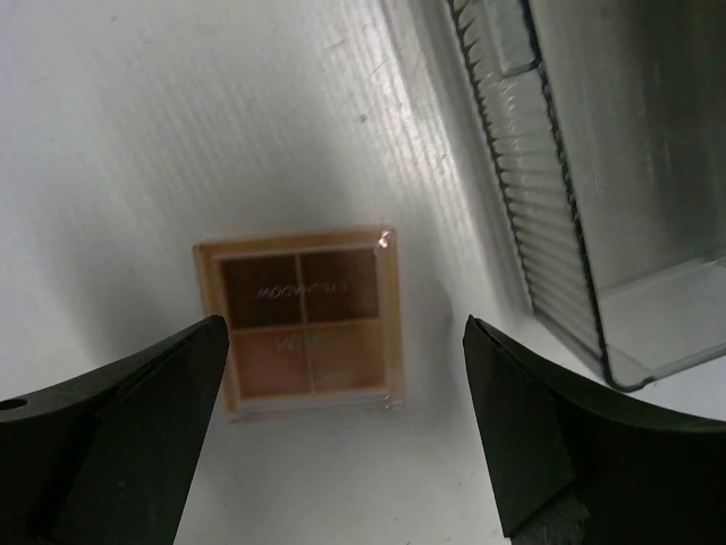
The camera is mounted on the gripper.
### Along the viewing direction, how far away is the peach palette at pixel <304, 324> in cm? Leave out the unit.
15.6

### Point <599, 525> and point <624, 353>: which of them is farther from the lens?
point <624, 353>

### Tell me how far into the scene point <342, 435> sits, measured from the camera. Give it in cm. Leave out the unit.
17.4

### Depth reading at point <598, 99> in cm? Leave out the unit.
14.6

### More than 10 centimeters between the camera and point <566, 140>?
Yes.

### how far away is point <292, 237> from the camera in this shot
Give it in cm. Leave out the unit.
15.0

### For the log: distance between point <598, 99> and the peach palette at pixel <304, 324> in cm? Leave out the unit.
12.4

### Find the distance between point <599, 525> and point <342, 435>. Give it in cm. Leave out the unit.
11.6

